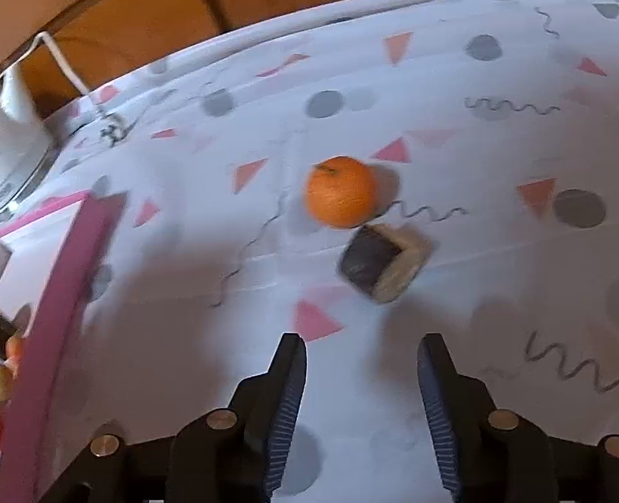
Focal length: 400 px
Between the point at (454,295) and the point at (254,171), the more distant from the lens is the point at (254,171).
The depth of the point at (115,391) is 20 cm.
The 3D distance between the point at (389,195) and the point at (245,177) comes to 11 cm.
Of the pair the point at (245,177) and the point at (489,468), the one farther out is the point at (245,177).
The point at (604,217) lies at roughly 16 cm from the camera.
